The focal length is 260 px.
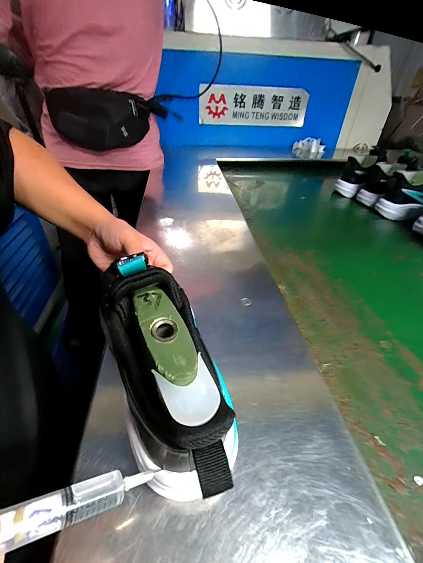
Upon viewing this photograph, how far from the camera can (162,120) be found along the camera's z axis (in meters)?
0.81

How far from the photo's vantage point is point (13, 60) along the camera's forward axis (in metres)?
1.17

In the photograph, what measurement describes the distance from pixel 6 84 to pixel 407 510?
1.91 m

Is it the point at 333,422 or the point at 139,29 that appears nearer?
the point at 333,422

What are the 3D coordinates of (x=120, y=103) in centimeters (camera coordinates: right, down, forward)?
(-23.7, -46.8, 67.2)

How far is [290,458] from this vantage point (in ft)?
0.70

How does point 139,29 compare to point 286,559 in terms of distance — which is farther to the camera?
point 139,29

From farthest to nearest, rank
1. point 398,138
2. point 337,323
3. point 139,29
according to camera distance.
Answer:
1. point 398,138
2. point 139,29
3. point 337,323

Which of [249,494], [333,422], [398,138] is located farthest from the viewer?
[398,138]

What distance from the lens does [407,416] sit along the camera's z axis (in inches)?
10.79

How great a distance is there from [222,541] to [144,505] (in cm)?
5.9

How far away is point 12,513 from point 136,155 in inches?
32.15

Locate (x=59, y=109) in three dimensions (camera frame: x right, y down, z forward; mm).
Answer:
(-394, -446, 663)

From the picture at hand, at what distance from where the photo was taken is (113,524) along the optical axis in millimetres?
176

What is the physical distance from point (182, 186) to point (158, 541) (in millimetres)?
1148

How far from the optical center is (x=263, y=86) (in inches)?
37.54

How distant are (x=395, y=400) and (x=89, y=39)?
89.4 cm

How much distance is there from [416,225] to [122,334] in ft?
2.26

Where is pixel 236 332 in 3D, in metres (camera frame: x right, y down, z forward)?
(0.031, 0.063, 0.314)

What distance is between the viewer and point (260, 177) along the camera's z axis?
1032 mm

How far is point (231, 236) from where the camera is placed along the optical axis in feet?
1.63

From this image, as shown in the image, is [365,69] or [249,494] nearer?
[249,494]

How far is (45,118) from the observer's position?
0.70 meters
